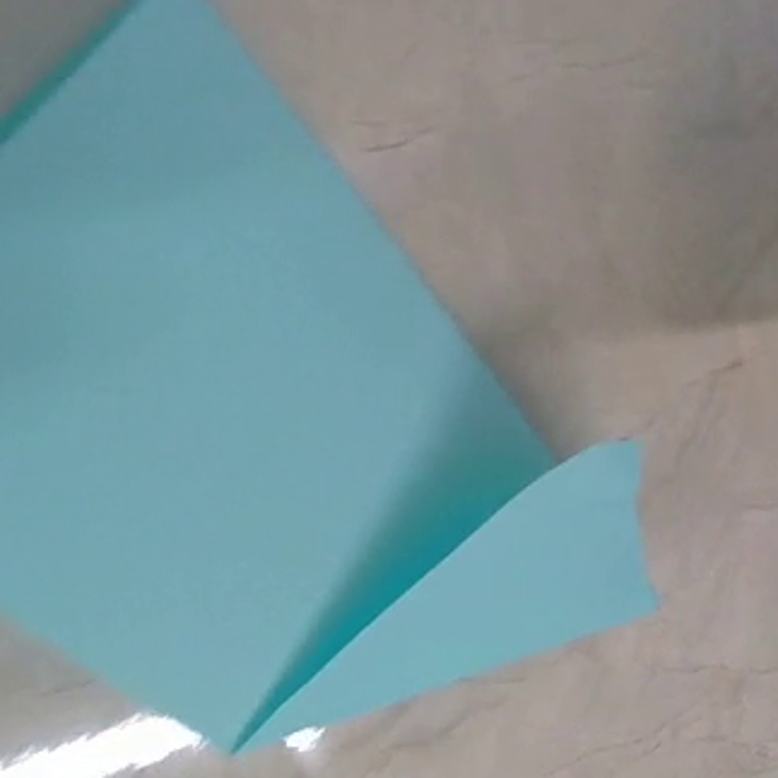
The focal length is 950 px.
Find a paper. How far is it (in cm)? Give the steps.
Pixel: (143, 389)
Endpoints: (39, 634), (417, 277)
Size in the image = √((417 − 39)² + (634 − 277)²) = 520 px
Physical size ≈ 9.7 cm
Distance = focal length × physical size / size in the image = 950 × 9.7 / 520 = 17.7 cm
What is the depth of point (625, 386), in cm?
23.7
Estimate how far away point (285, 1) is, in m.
0.163
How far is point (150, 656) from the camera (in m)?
0.170
